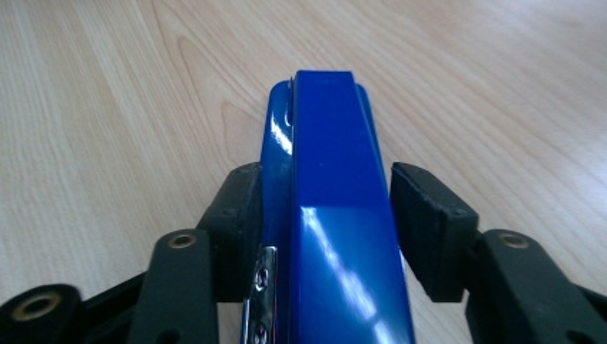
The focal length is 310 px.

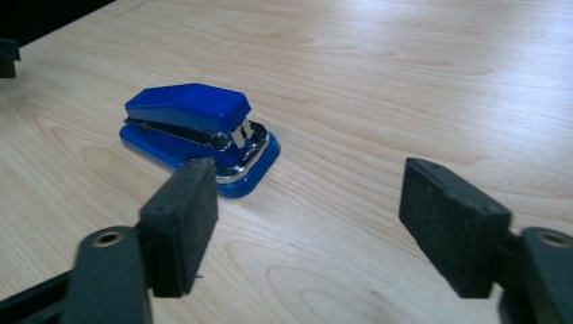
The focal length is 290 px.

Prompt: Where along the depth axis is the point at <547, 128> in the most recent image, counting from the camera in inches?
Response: It's roughly 7.4 in from the lens.

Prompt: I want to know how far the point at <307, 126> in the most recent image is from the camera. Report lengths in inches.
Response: I'd say 8.9 in.

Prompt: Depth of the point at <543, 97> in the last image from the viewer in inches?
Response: Estimated at 8.1 in.

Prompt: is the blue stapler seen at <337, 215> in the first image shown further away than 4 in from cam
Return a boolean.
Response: False

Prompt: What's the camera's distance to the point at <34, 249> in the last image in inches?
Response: 7.5 in, roughly.

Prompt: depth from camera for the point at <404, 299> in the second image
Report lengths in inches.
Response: The point at <404, 299> in the second image sits about 5.4 in away.

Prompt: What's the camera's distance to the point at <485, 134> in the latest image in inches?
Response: Close to 7.6 in.

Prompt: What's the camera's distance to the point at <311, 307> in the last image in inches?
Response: Somewhere near 5.6 in.

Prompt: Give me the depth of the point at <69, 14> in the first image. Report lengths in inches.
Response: I'd estimate 7.5 in.

